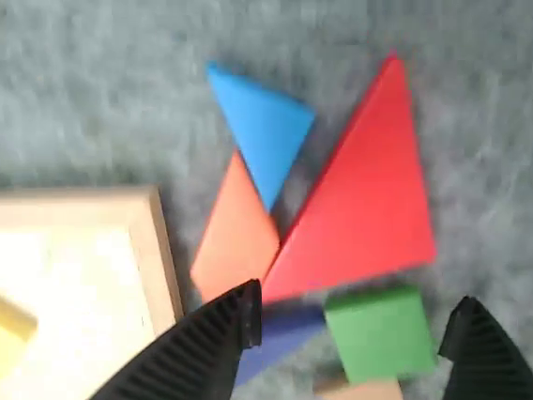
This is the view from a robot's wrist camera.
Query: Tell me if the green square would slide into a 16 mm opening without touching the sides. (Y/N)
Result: N
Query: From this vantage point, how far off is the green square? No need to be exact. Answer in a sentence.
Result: In this image, the depth of the green square is roughly 162 mm.
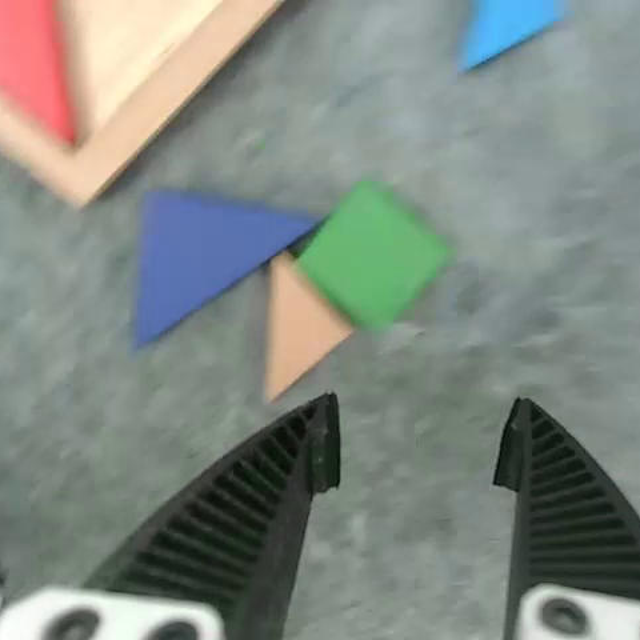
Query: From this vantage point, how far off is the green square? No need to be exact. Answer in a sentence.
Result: In this image, the depth of the green square is roughly 189 mm.
